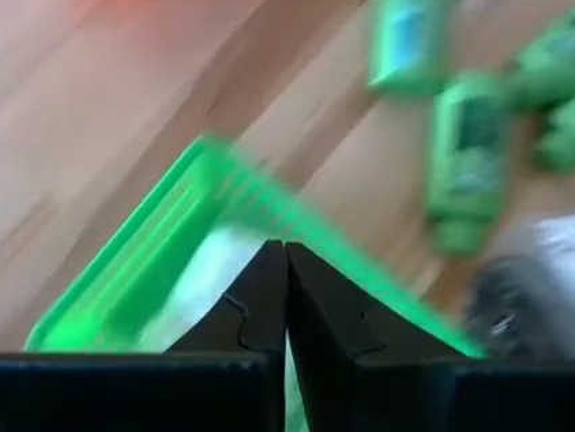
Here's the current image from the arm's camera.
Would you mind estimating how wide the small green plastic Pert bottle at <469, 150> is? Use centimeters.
3.9
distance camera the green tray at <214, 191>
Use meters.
0.235
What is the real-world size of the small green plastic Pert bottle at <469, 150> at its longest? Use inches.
3.9
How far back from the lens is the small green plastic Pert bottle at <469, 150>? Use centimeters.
23.1
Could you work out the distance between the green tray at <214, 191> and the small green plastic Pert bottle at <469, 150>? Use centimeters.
13.6
